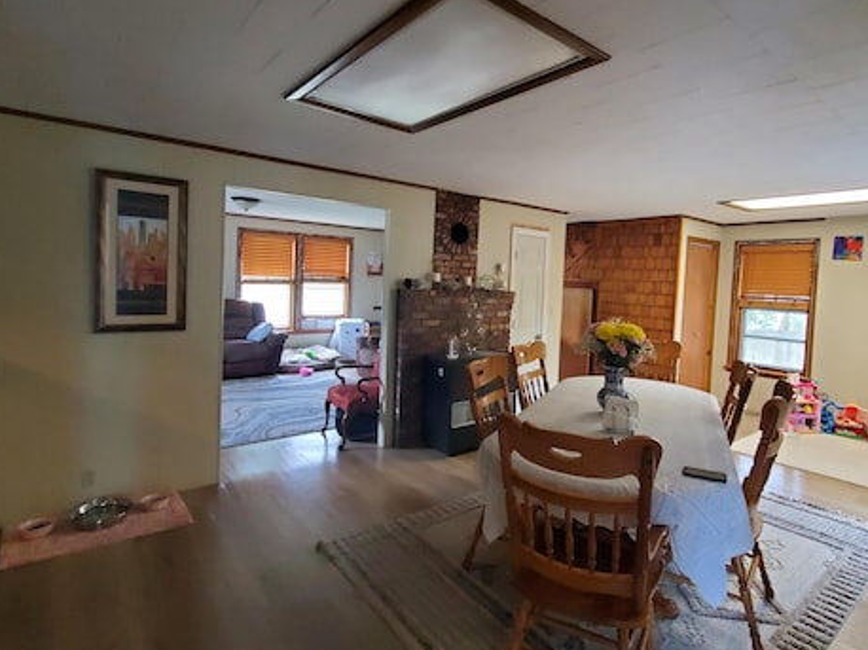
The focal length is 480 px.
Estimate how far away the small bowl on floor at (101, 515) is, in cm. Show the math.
Endpoints: (70, 518), (133, 507)
Physical span ≈ 37.7 cm
Span in pixels = sqrt((133 - 70)^2 + (518 - 507)^2) = 64 px
Distance = focal length * physical span / span in pixels = 480 * 37.7 / 64 = 282.8 cm
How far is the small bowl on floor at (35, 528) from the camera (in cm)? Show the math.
Endpoints: (17, 531), (54, 523)
Physical span ≈ 21.3 cm
Span in pixels = sqrt((54 - 17)^2 + (531 - 523)^2) = 38 px
Distance = focal length * physical span / span in pixels = 480 * 21.3 / 38 = 269.1 cm
